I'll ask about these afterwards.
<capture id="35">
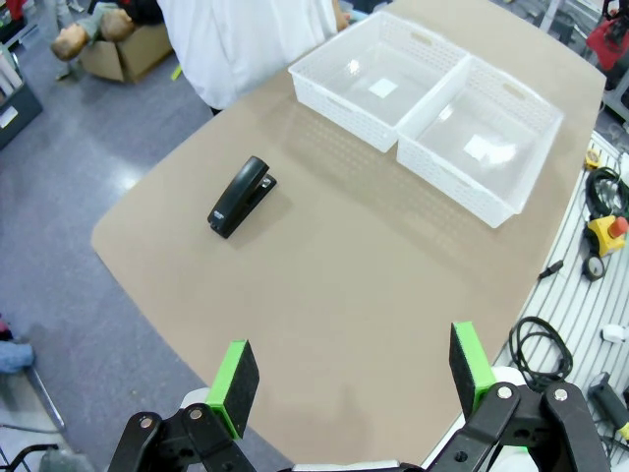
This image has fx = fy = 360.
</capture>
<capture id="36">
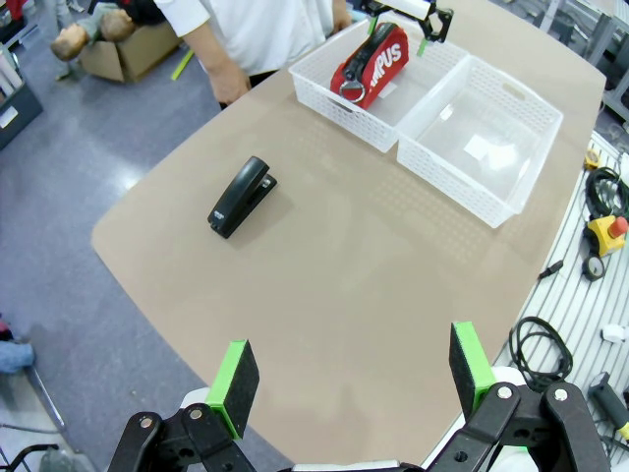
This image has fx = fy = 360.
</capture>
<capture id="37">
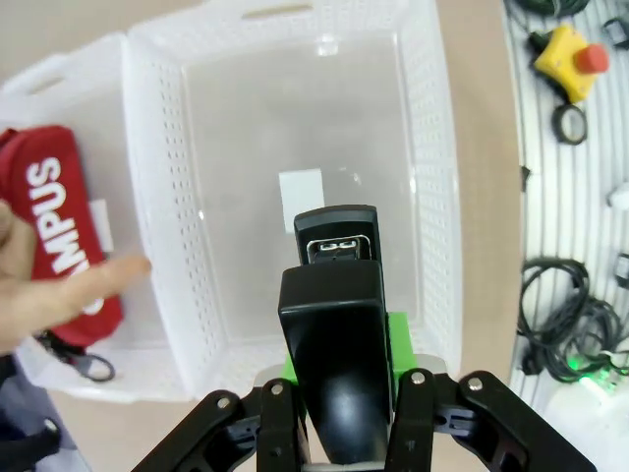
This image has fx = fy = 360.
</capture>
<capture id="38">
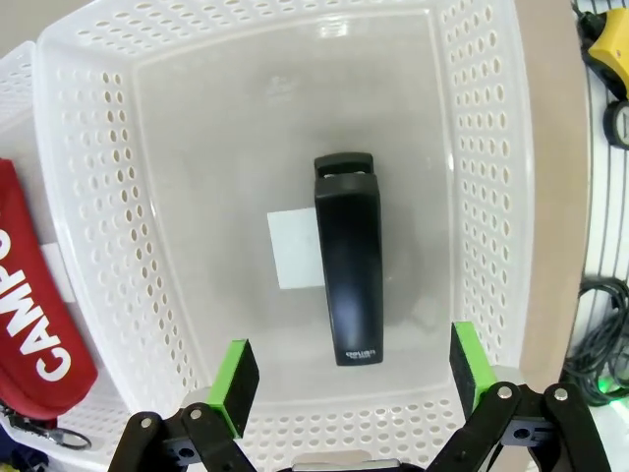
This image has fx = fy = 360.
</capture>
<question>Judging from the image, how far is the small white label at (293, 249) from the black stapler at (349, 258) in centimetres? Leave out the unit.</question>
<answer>5.9</answer>
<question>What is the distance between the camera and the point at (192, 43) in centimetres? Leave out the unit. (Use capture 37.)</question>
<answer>23.9</answer>
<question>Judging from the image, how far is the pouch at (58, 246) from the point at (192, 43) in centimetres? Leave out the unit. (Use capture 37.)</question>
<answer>21.1</answer>
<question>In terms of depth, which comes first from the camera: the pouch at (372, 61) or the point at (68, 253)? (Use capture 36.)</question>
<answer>pouch at (372, 61)</answer>
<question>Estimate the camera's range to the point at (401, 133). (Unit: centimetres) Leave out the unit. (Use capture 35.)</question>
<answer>49.4</answer>
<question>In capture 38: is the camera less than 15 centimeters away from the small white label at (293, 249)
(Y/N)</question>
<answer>N.</answer>
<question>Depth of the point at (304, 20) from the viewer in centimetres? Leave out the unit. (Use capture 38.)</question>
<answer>17.3</answer>
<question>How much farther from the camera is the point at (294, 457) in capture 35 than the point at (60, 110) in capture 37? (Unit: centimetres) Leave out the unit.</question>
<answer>10.8</answer>
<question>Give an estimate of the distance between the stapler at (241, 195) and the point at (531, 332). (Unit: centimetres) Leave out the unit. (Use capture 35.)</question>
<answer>56.3</answer>
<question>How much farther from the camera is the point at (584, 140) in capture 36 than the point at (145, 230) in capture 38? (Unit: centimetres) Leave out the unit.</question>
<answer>39.2</answer>
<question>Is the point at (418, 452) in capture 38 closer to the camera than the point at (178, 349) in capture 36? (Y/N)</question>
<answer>Y.</answer>
